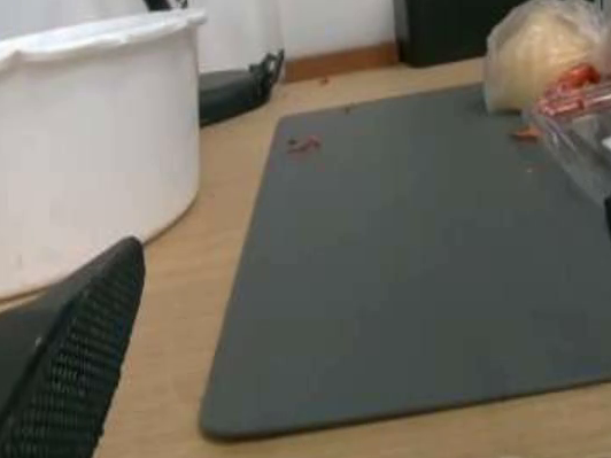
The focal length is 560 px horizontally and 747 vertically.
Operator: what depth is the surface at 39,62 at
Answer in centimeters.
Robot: 25.5 centimeters
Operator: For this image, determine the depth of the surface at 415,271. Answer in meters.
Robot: 0.243 meters
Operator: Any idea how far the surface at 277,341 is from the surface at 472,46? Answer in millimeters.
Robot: 531 millimeters
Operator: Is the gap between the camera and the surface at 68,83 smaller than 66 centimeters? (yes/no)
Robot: Yes
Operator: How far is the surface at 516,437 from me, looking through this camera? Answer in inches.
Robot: 6.2 inches
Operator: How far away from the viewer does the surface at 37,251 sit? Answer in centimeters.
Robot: 28.6 centimeters
